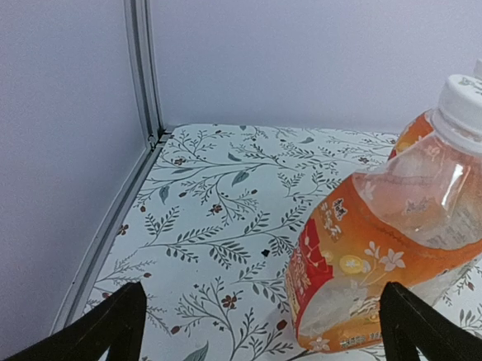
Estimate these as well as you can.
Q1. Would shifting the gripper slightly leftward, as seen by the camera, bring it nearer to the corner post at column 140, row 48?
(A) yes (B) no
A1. (A) yes

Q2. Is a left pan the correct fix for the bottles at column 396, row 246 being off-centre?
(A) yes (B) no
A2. (B) no

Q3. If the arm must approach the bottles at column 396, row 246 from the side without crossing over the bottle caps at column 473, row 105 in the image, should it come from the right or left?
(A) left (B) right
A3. (A) left

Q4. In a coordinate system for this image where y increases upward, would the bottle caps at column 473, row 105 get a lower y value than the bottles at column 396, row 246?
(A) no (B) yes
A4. (A) no

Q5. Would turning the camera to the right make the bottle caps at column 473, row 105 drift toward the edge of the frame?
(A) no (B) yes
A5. (A) no

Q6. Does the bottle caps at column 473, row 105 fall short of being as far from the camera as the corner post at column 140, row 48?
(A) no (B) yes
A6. (B) yes

